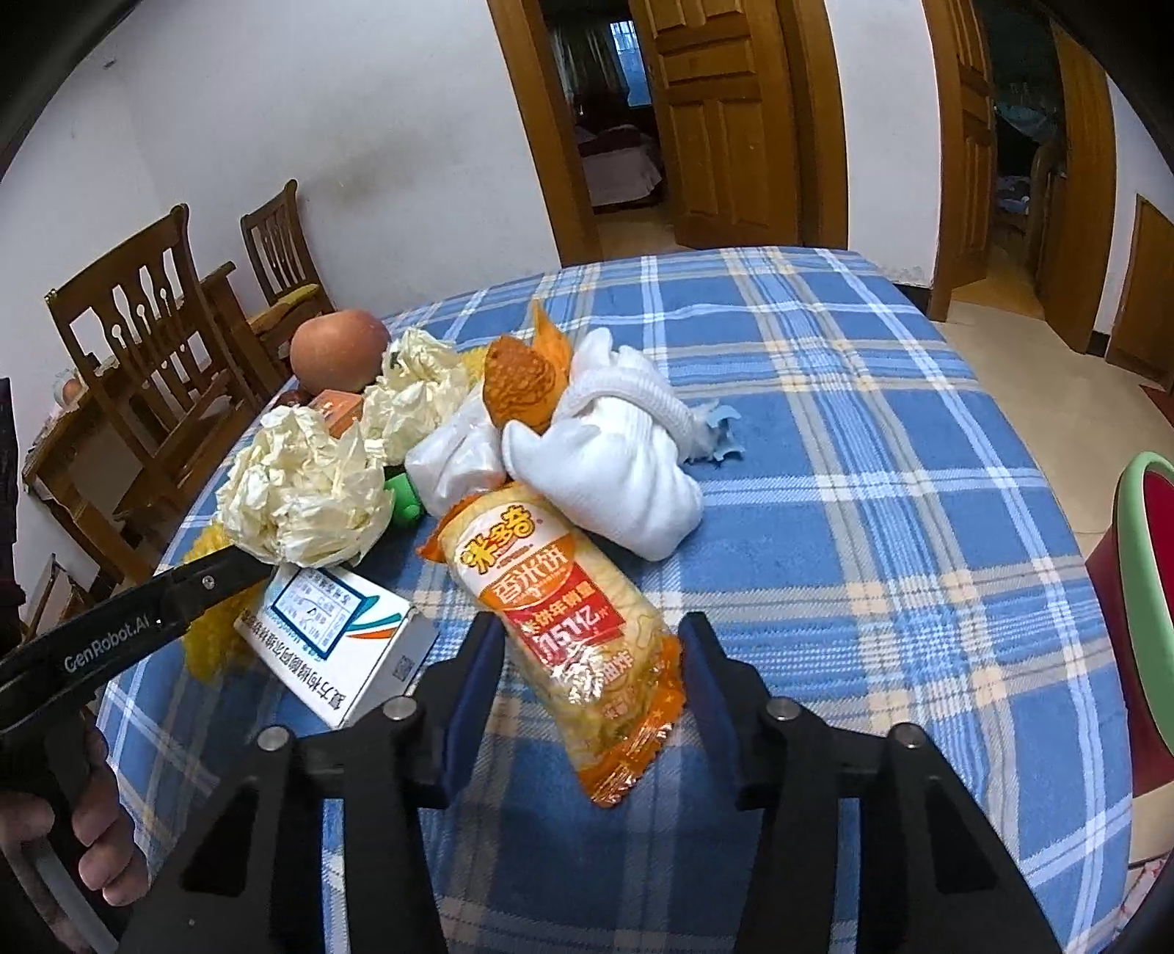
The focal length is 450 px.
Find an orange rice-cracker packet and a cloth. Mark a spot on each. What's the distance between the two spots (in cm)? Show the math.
Orange rice-cracker packet: at (596, 650), depth ≈ 11.2 cm
Cloth: at (886, 551), depth ≈ 12.8 cm
Offset across the image ≈ 10.1 cm
Depth offset = 12.8 - 11.2 = 1.6 cm
Distance = √(offset across the image² + depth offset²) = √(10.1² + 1.6²) = 10.2 cm
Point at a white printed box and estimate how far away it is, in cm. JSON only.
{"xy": [332, 634], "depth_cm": 13.1}
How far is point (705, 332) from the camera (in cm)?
23.7
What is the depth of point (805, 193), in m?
1.13
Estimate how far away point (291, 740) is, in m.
0.06
